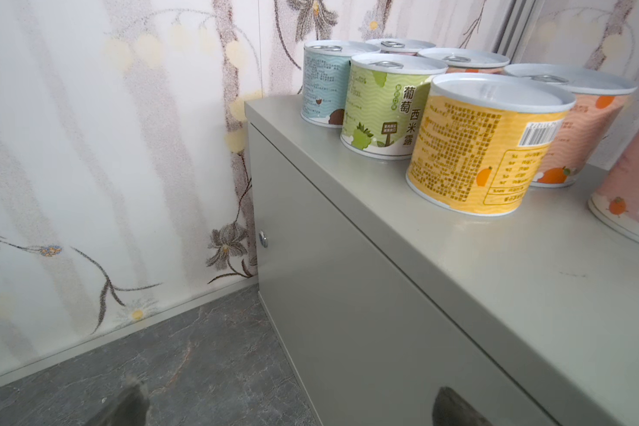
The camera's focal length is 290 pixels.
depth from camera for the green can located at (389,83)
21.2 cm
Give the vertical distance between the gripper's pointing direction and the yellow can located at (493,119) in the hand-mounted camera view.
up by 6.8 cm
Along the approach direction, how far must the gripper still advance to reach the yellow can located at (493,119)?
9.9 cm
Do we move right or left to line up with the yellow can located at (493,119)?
right
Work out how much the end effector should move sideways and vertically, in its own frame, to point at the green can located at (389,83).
right by 7.7 cm and up by 8.3 cm
